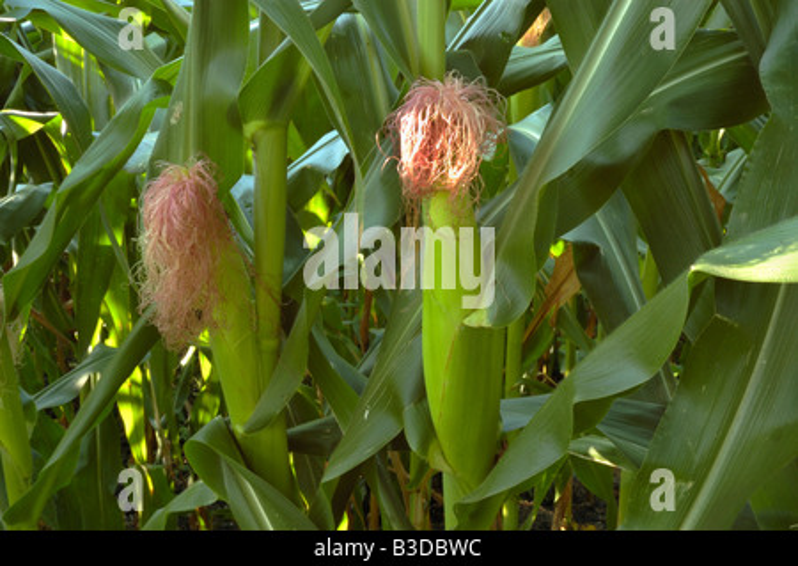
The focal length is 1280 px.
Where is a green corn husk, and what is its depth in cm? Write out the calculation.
Location: (458, 366)
Opposite edges: (444, 192), (461, 526)
Apparent span = √((461 - 444)² + (526 - 192)²) = 334 px
Physical span ≈ 23.1 cm
Depth = focal length · physical span / apparent span = 1280 · 23.1 / 334 = 88.5 cm
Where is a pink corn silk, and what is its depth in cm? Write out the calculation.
Location: (183, 251)
Opposite edges: (179, 346), (185, 167)
Apparent span = √((185 - 179)² + (346 - 167)²) = 179 px
Physical span ≈ 12.9 cm
Depth = focal length · physical span / apparent span = 1280 · 12.9 / 179 = 92.2 cm
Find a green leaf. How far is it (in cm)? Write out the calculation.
Location: (385, 389)
Opposite edges: (337, 476), (419, 291)
Apparent span = √((419 - 337)² + (476 - 291)²) = 202 px
Physical span ≈ 14.9 cm
Depth = focal length · physical span / apparent span = 1280 · 14.9 / 202 = 94.4 cm
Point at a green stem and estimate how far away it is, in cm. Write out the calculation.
Location: (270, 288)
Opposite edges: (266, 128), (291, 497)
Apparent span = √((291 - 266)² + (497 - 128)²) = 370 px
Physical span ≈ 27.9 cm
Depth = focal length · physical span / apparent span = 1280 · 27.9 / 370 = 96.5 cm
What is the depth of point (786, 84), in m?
0.869
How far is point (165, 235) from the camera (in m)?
0.918
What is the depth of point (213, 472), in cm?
99.1
